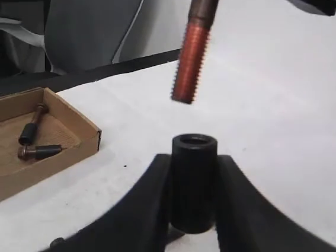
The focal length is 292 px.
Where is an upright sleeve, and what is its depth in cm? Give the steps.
Position in the image: (194, 187)
Edge pixels: (192, 233), (195, 133)
Size in pixels = sqrt((195 - 192)**2 + (233 - 133)**2) = 100 px
Real size ~ 3.7 cm
Depth = focal length * real size / size in pixels = 292 * 3.7 / 100 = 10.8 cm
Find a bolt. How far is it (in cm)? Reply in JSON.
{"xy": [193, 55], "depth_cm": 10.3}
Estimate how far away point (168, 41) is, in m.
1.002
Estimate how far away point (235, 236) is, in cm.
7.6
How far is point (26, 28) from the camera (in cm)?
126.3
